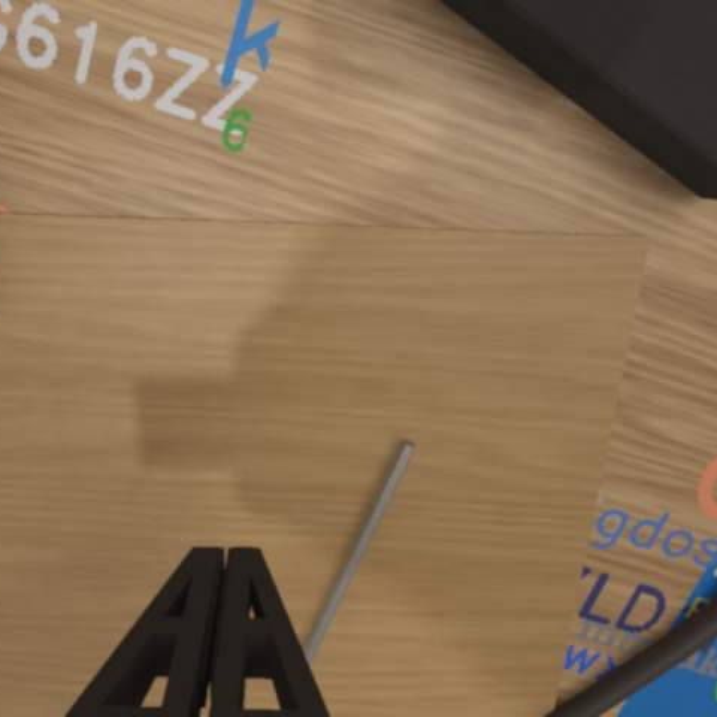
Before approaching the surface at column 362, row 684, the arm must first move 3.1 centimeters to the right and 6.7 centimeters down.
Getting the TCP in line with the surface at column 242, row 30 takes 0.1 centimeters to the right and 9.0 centimeters up.
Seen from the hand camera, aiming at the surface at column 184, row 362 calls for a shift up.
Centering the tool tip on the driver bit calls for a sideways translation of 2.8 centimeters to the right.
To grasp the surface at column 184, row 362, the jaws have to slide left.
